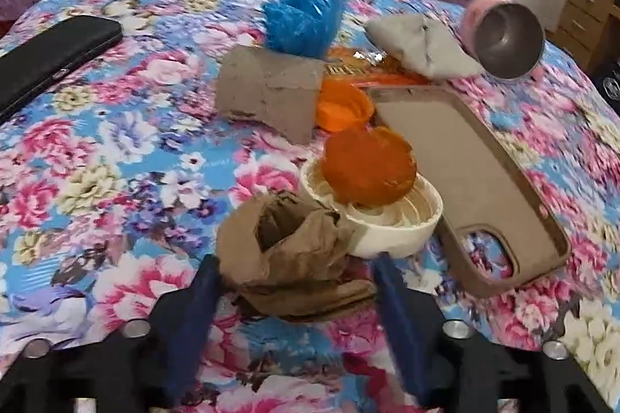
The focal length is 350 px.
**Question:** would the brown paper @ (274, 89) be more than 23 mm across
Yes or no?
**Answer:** Yes.

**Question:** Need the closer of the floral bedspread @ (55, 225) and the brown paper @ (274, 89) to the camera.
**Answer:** The floral bedspread.

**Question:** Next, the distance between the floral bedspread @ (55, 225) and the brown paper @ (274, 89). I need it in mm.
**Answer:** 126 mm.

